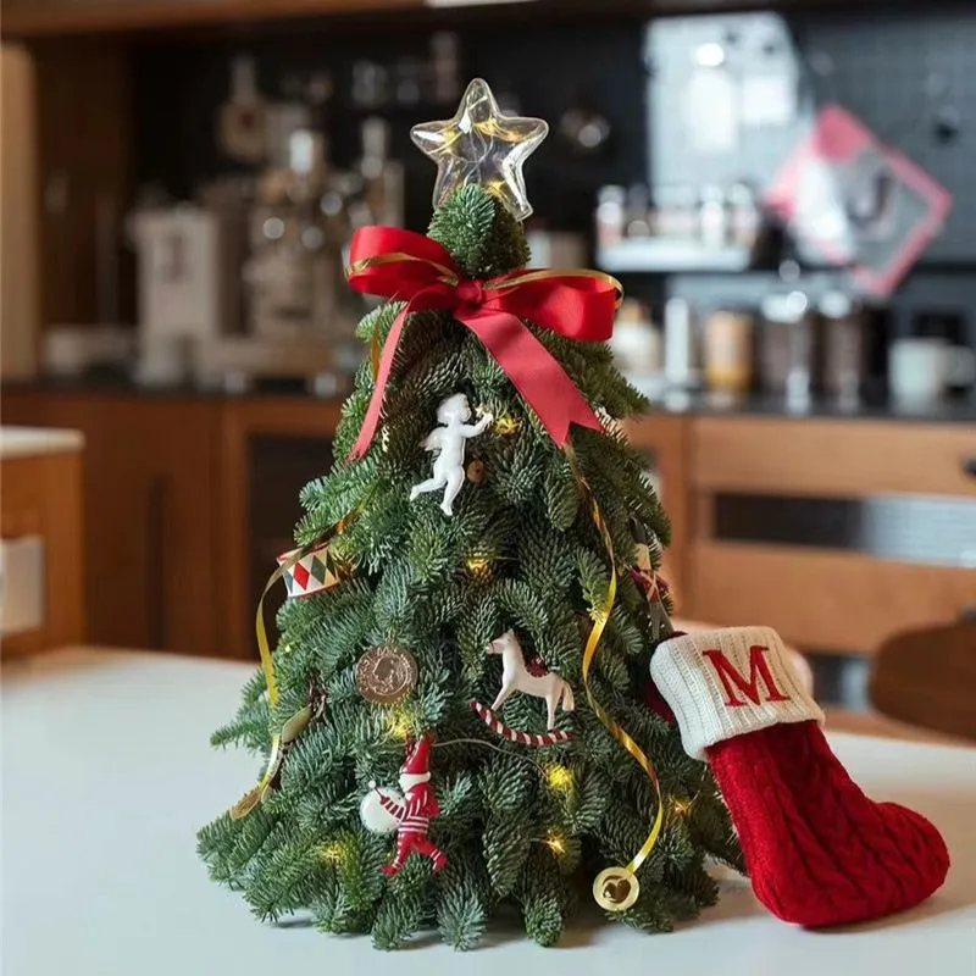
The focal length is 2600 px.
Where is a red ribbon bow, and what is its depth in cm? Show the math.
Pixel: (488, 317)
Edges: (349, 269), (605, 339)
Size in the image = √((605 − 349)² + (339 − 269)²) = 265 px
Actual size ≈ 16.0 cm
Distance from the camera = focal length × actual size ÷ size in the image = 2600 × 16.0 ÷ 265 = 157.0 cm
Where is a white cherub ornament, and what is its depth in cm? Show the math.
Pixel: (449, 449)
Edges: (442, 510), (462, 393)
Size in the image = √((462 − 442)² + (510 − 393)²) = 119 px
Actual size ≈ 7.0 cm
Distance from the camera = focal length × actual size ÷ size in the image = 2600 × 7.0 ÷ 119 = 152.9 cm
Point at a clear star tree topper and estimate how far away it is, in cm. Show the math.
Pixel: (482, 149)
Edges: (423, 122), (531, 205)
Size in the image = √((531 − 423)² + (205 − 122)²) = 136 px
Actual size ≈ 8.4 cm
Distance from the camera = focal length × actual size ÷ size in the image = 2600 × 8.4 ÷ 136 = 160.6 cm
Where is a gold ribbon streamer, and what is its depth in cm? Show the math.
Pixel: (591, 658)
Edges: (569, 445), (645, 859)
Size in the image = √((645 − 569)² + (859 − 445)²) = 421 px
Actual size ≈ 24.8 cm
Distance from the camera = focal length × actual size ÷ size in the image = 2600 × 24.8 ÷ 421 = 153.2 cm
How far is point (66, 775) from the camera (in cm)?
189.4
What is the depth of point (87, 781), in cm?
187.5
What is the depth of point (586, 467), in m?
1.547
